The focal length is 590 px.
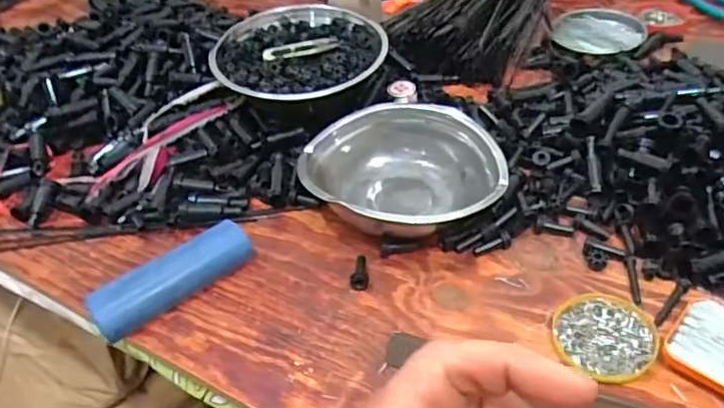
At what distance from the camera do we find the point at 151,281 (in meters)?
0.586

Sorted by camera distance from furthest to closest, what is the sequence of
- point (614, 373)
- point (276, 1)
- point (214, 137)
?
point (276, 1)
point (214, 137)
point (614, 373)

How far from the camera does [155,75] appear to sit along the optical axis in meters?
0.831

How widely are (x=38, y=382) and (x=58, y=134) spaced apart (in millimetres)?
409

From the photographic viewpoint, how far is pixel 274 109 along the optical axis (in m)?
0.754

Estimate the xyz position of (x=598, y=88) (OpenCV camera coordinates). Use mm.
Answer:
(307, -149, 772)

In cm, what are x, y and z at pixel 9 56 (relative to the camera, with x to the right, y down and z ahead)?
(-56.4, -23.5, 95.8)

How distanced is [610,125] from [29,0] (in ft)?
3.860

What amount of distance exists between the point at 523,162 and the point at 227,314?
0.366 m

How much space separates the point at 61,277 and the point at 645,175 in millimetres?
630

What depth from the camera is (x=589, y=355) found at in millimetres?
500

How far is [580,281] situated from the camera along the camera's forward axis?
1.849 feet

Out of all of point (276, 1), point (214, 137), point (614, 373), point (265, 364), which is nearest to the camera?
point (614, 373)

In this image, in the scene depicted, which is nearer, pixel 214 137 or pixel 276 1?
pixel 214 137

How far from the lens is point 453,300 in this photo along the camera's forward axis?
565 mm

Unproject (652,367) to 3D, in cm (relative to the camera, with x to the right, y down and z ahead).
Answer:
(23.8, 13.4, 48.4)

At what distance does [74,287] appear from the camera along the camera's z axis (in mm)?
630

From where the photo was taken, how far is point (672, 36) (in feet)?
2.876

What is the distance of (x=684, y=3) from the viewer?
3.160 ft

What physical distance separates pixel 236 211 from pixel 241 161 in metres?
0.080

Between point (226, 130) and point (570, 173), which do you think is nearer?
point (570, 173)

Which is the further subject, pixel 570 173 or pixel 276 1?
pixel 276 1

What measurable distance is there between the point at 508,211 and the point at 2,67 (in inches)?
32.01
